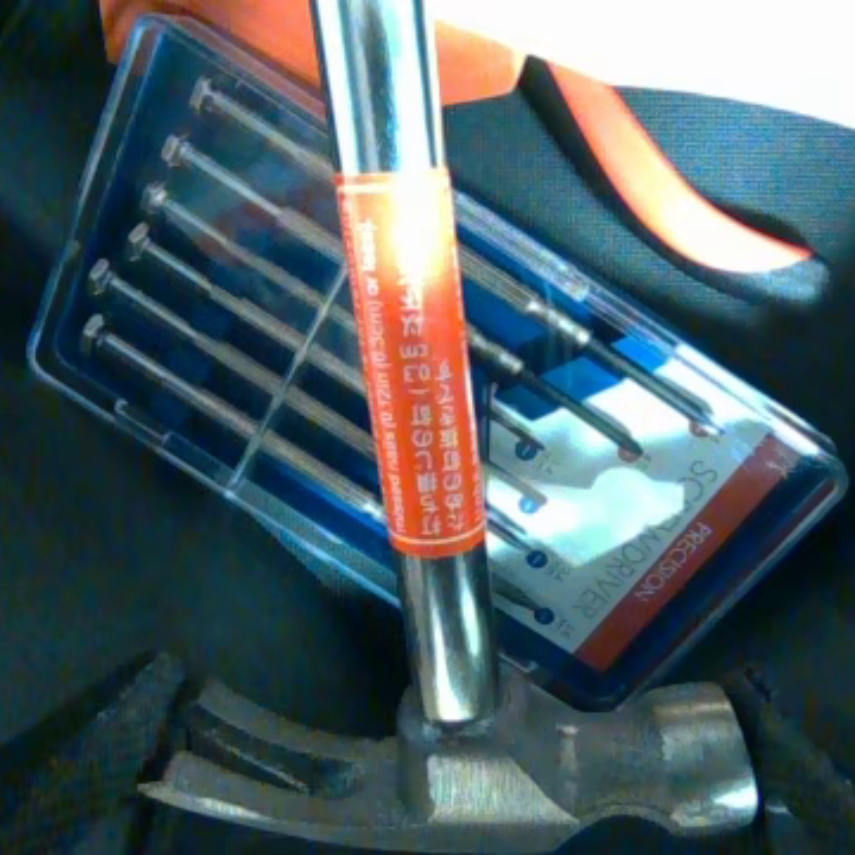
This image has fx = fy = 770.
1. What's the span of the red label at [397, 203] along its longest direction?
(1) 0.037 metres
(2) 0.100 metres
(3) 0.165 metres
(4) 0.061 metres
1
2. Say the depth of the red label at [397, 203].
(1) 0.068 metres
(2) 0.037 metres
1
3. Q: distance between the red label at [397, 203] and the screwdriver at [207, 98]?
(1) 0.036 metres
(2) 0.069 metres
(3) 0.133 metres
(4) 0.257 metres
2
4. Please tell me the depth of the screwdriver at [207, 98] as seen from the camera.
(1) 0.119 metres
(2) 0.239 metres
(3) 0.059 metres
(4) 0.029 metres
1
